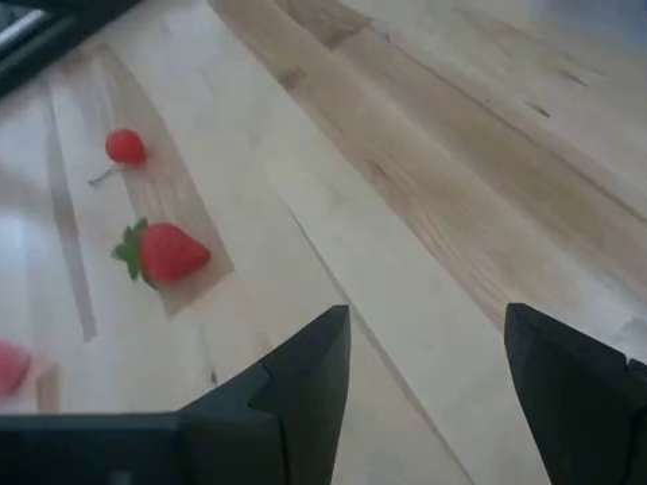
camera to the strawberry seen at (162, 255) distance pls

Maybe 23.6 cm.

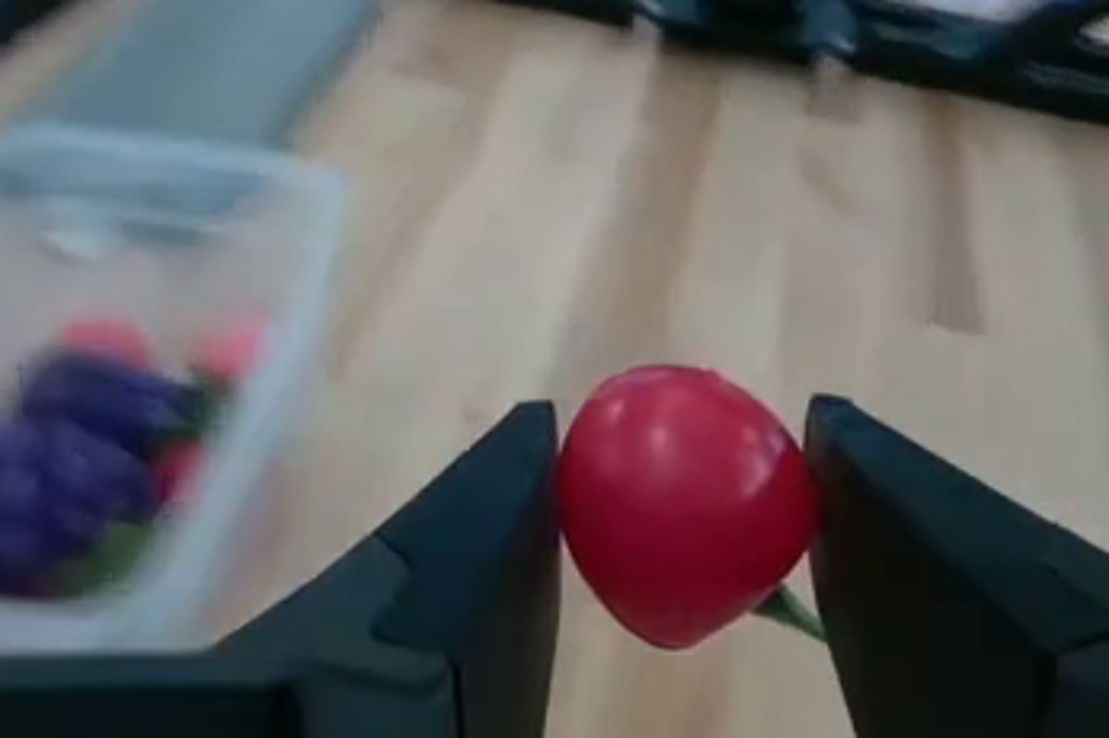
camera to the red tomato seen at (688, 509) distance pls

Maybe 8.9 cm.

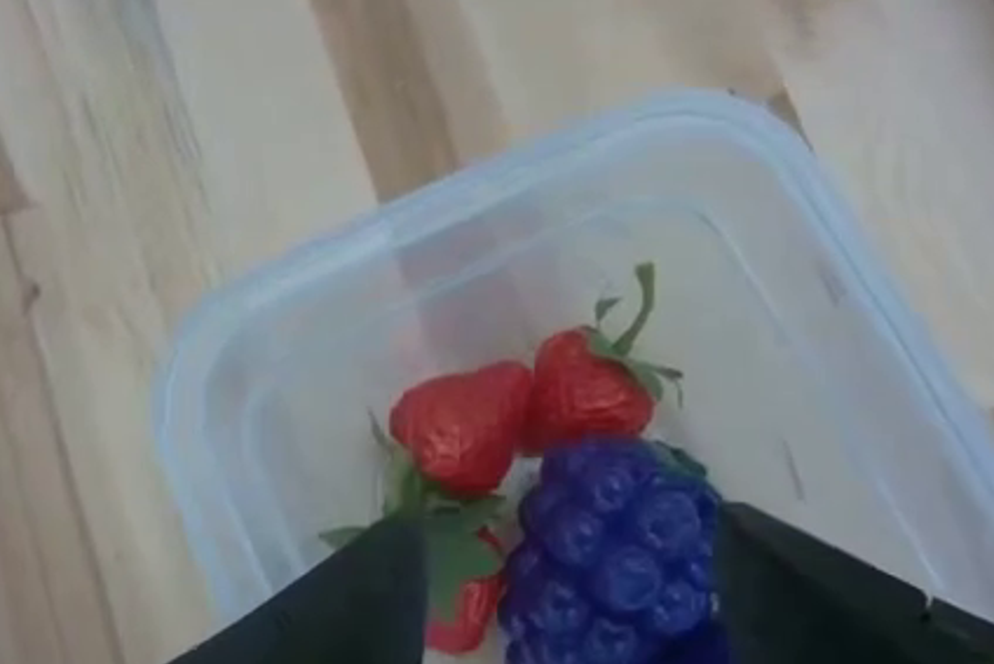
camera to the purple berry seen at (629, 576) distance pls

Maybe 15.2 cm.

